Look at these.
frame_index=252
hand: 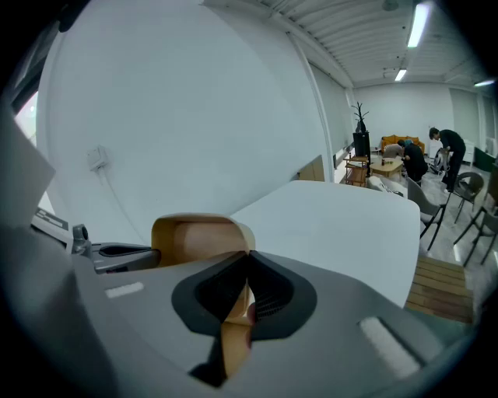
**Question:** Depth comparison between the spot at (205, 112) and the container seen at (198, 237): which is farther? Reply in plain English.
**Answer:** I think the spot at (205, 112).

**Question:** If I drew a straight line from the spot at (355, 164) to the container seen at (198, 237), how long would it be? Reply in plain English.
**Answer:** My estimate is 2093 millimetres.

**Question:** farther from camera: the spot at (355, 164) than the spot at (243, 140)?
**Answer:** yep

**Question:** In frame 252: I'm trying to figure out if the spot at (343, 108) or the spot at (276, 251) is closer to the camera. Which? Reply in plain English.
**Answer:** The spot at (276, 251).

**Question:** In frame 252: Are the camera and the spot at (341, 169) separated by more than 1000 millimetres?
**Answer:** yep

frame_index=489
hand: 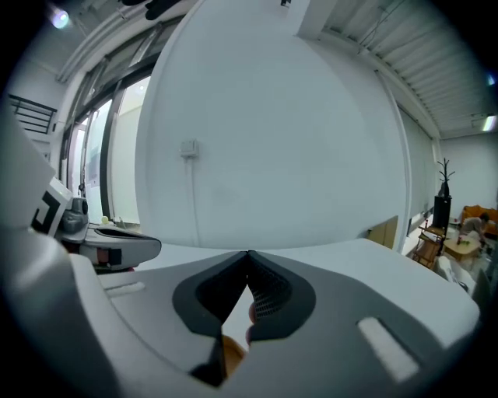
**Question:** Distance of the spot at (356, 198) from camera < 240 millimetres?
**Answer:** nope

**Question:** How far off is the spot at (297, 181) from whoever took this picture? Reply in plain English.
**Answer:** That's 570 millimetres.

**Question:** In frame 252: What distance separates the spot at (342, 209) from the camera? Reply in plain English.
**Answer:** It's about 318 millimetres away.

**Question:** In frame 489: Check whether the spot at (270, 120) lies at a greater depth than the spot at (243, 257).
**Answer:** yep

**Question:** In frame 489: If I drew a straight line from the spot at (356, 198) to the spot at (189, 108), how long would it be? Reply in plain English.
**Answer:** My estimate is 1117 millimetres.

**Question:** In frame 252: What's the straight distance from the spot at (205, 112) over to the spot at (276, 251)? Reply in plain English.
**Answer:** My estimate is 658 millimetres.

